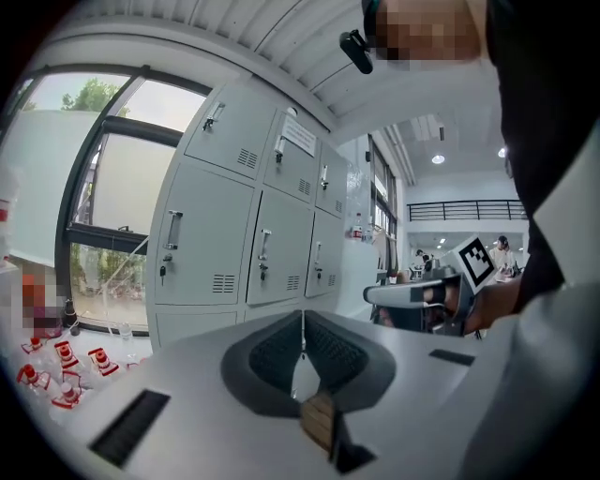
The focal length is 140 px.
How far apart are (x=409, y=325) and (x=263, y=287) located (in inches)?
17.96

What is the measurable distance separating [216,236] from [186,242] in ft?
0.300

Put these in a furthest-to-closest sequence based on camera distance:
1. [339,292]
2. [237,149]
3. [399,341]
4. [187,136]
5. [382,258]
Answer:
[382,258]
[339,292]
[237,149]
[187,136]
[399,341]

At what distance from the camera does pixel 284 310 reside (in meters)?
0.579

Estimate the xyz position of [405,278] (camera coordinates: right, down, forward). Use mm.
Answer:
(3075, 1143, 3516)

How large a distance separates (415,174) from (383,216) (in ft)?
10.193

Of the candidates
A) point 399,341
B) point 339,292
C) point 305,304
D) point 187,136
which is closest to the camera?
point 399,341

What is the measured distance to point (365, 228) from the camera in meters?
1.079

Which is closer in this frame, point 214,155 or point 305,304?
point 214,155

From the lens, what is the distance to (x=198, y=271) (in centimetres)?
36.7

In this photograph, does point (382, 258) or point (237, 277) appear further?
point (382, 258)

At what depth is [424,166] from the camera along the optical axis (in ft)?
12.846

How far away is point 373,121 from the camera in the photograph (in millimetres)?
1189

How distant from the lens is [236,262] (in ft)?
1.474

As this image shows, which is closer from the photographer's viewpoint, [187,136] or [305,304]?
[187,136]

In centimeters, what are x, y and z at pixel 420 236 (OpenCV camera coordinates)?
(437.0, -11.8, 425.2)

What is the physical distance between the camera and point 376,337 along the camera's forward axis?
63 mm

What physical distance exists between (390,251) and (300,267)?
215.8cm

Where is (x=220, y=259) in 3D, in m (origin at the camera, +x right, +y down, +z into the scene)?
(-0.253, 0.061, 0.414)

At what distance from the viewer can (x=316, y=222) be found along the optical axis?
0.699 m

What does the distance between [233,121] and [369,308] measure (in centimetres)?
149.3

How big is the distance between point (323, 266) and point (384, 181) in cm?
473.4

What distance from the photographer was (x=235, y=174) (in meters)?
0.439
